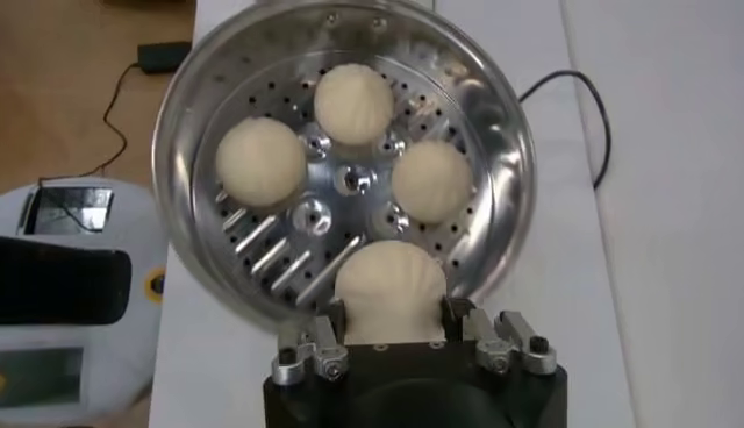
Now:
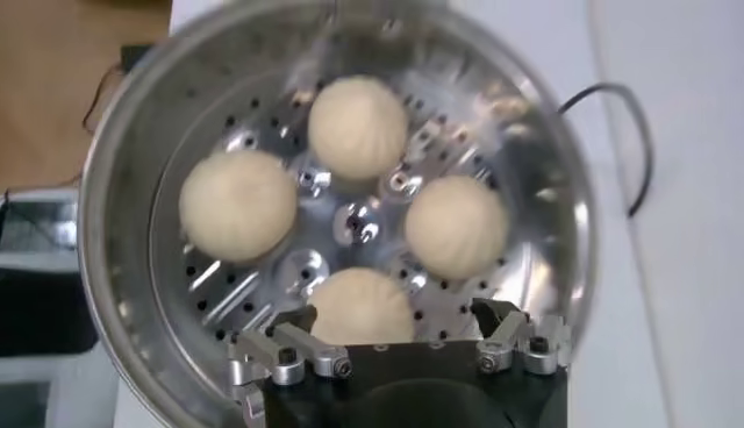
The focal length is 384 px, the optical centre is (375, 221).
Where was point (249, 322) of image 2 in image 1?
[268, 253]
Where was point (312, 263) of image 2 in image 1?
[317, 209]
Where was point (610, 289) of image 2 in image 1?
[578, 250]
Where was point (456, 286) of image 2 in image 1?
[432, 228]
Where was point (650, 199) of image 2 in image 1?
[610, 170]
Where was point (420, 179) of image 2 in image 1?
[403, 144]
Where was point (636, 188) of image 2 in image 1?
[600, 163]
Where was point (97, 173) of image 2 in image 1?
[161, 132]
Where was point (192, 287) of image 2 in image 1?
[225, 226]
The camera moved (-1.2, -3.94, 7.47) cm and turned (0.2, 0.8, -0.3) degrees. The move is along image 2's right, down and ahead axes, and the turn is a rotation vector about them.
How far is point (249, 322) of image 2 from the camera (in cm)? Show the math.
In image 1: (268, 253)
Lens distortion: small
Without the rotation = (268, 253) rotated by (-0.2, -0.8, 0.3) degrees = (262, 254)
Parallax in y = 254 − 322 = -68 px
Pixels from centre = 254 − 221 = 33 px
Depth = (focal length × move down − pixels from centre × move ahead) / parallax = (384 × (-3.94) − 33 × 7.47) / (-68) = (-1512.96 − 246.51) / (-68) = -1759.47 / (-68) = 25.9 cm
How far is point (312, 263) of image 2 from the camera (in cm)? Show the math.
In image 1: (317, 209)
Lens distortion: small
Without the rotation = (317, 209) rotated by (-0.2, -0.8, 0.3) degrees = (312, 210)
Parallax in y = 210 − 263 = -53 px
Pixels from centre = 210 − 221 = -11 px
Depth = (focal length × move down − pixels from centre × move ahead) / parallax = (384 × (-3.94) − (-11) × 7.47) / (-53) = (-1512.96 − (-82.17)) / (-53) = -1430.79 / (-53) = 27.0 cm
